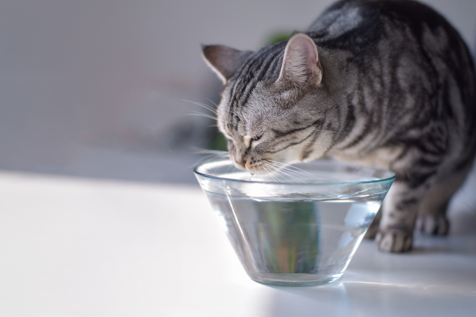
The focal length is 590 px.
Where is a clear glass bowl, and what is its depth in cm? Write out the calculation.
Position in the image: (295, 217)
Edge pixels: (217, 214), (372, 217)
Size in pixels = sqrt((372 - 217)**2 + (217 - 214)**2) = 155 px
Actual size ~ 13.9 cm
Distance from the camera = focal length * actual size / size in pixels = 590 * 13.9 / 155 = 52.9 cm
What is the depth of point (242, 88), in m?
0.63
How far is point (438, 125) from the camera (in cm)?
66.4
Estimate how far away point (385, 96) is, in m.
0.65
